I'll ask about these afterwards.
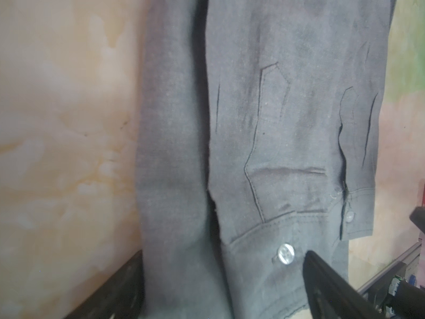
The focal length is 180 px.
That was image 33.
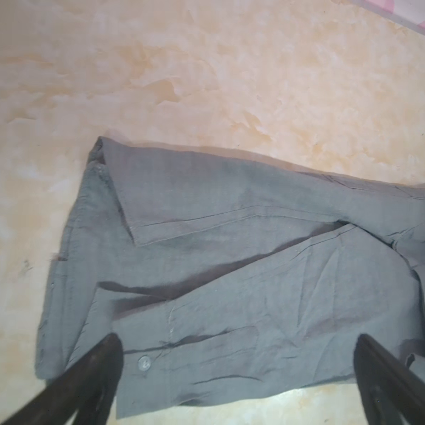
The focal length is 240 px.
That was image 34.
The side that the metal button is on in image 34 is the left.
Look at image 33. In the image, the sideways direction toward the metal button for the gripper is right.
